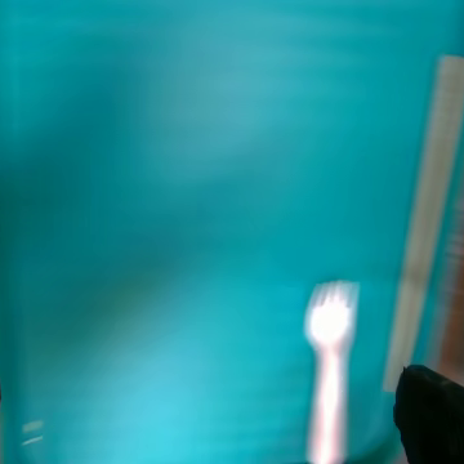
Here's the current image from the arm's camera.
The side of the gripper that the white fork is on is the right.
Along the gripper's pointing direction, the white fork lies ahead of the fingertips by 167 mm.
